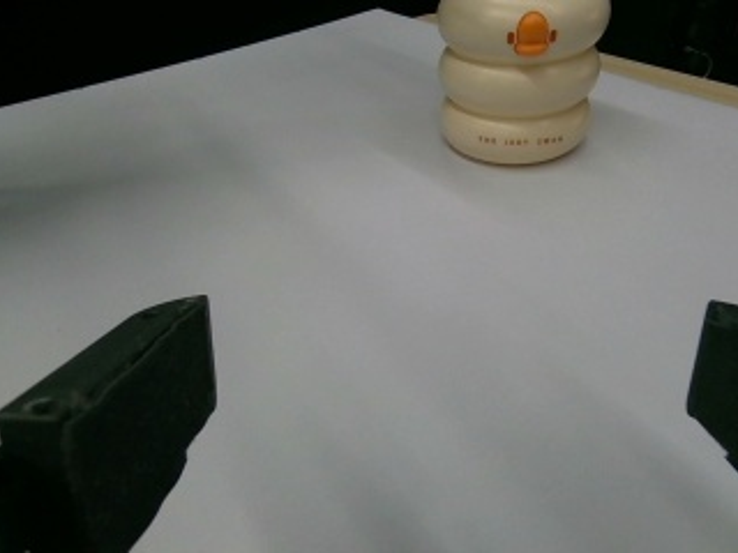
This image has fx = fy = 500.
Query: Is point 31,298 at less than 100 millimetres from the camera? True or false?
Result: False.
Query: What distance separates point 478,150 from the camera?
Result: 320 millimetres.
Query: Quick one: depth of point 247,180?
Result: 352 millimetres.
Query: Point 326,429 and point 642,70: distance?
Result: 487 millimetres.
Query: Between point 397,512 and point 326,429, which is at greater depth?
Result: Point 326,429.
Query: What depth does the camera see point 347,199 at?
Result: 318 millimetres.
